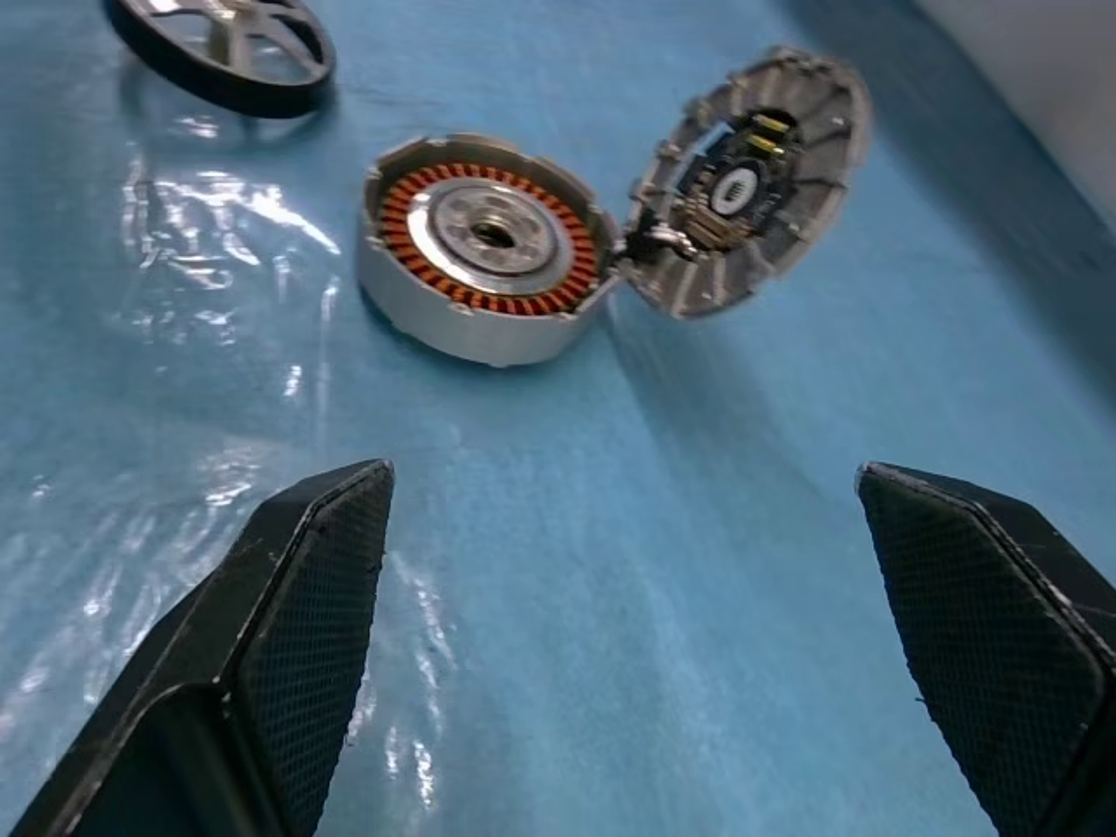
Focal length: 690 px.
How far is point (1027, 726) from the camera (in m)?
0.067
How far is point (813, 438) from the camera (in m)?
0.271
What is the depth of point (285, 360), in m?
0.218
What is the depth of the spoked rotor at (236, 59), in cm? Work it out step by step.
True size ≈ 7.4 cm
Edge pixels: (142, 59), (335, 59)
Apparent size = 335 - 142 = 193 px
Depth = focal length · true size / apparent size = 690 · 7.4 / 193 = 26.5 cm
